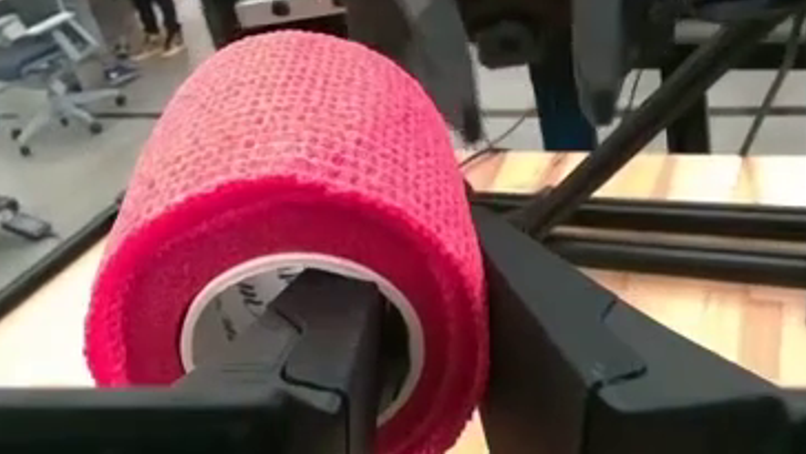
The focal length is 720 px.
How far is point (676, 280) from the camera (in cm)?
53.7
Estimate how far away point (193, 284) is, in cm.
8.5
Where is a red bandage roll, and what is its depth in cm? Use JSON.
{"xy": [295, 178], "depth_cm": 8.1}
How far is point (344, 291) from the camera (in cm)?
7.8
